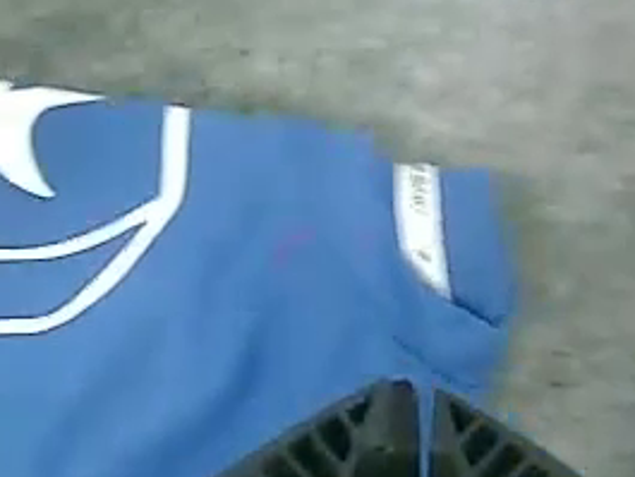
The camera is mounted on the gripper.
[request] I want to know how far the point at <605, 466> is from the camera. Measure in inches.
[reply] Looks like 13.0 inches.
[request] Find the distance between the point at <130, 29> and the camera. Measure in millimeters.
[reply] Roughly 339 millimeters from the viewpoint.
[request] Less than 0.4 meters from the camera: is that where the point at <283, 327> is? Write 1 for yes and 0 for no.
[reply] 1
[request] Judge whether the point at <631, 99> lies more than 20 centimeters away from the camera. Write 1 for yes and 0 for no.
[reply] 1
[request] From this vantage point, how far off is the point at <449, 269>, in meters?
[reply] 0.297 meters, roughly.
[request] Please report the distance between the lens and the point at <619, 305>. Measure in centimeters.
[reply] It's about 33.8 centimeters away.
